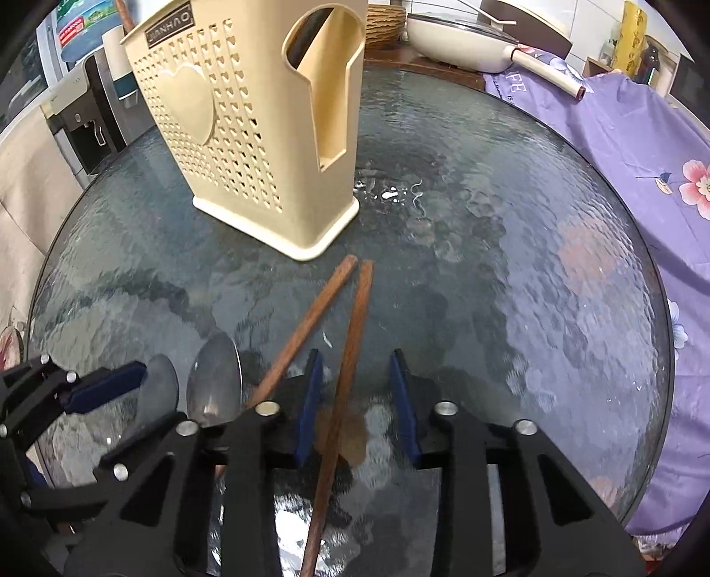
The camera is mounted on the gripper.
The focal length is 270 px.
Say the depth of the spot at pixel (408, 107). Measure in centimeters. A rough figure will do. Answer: Roughly 29 cm from the viewpoint.
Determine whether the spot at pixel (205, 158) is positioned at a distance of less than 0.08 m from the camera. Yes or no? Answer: no
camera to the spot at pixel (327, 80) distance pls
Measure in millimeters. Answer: It's about 93 mm away.
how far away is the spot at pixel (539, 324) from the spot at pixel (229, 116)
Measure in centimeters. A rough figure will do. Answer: Somewhere around 20 cm.
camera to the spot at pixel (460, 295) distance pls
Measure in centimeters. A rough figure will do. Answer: Approximately 15 cm.
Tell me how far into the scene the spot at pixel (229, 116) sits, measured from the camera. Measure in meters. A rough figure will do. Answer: 0.09 m from the camera.
